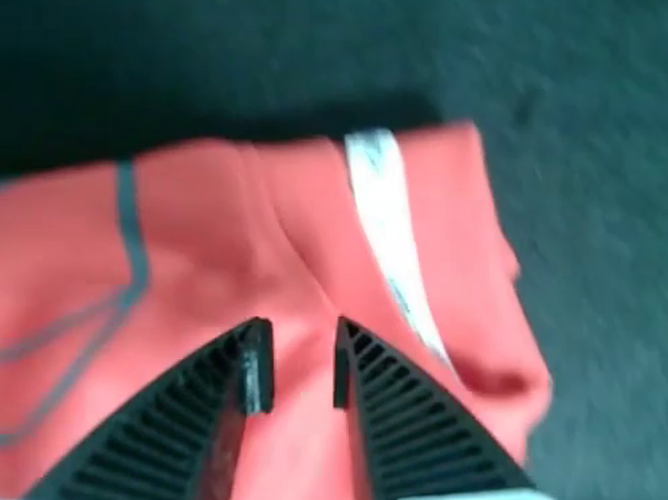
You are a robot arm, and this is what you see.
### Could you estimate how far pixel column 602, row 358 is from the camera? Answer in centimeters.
Estimated at 17.4 cm.

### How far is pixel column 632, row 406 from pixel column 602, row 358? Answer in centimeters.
Best guess: 1.7 cm.

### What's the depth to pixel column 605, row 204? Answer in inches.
The camera is 6.6 in from pixel column 605, row 204.

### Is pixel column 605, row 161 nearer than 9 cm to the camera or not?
no

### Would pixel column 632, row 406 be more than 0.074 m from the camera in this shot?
yes

